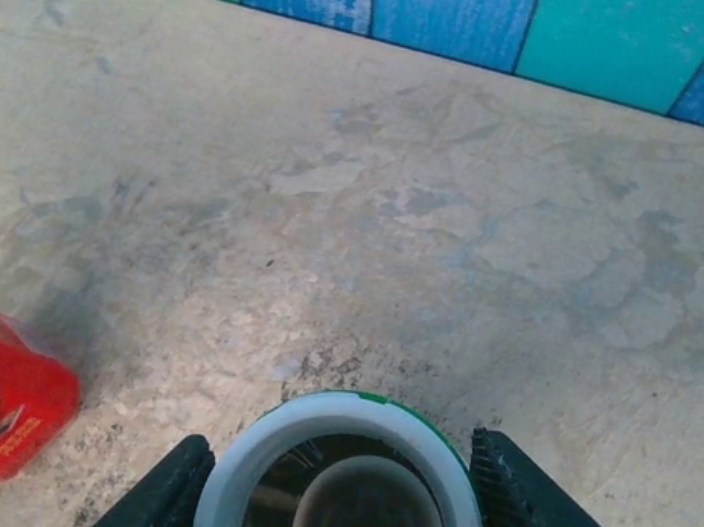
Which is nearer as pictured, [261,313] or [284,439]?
[284,439]

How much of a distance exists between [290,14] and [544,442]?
0.309 m

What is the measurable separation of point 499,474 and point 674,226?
0.922ft

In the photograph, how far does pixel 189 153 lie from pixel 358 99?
103mm

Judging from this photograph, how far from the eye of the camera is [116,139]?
13.45 inches

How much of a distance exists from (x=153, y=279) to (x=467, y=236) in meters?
0.164

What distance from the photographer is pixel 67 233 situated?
31.6 centimetres

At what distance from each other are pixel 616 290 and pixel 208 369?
0.204m

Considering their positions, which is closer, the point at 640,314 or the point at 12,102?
the point at 640,314

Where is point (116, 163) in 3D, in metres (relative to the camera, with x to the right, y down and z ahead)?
(-0.134, -0.057, 0.334)

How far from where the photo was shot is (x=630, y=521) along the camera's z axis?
0.837 feet

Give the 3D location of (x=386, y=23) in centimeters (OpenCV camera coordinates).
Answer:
(2.2, -15.3, 38.0)

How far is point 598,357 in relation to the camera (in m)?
0.285

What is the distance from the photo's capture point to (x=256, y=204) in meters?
0.322

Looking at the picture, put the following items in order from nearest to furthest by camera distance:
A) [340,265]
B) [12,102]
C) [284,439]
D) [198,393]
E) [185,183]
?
[284,439], [198,393], [340,265], [185,183], [12,102]

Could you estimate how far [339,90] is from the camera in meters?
0.354

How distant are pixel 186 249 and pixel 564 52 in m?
0.244

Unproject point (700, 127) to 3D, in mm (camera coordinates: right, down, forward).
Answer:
(209, -82, 361)

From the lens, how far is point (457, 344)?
0.288 meters

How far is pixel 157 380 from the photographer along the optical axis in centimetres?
28.2

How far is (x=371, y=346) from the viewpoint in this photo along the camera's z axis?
28.8 cm

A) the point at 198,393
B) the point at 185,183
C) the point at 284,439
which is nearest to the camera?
the point at 284,439

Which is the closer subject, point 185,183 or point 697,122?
point 185,183
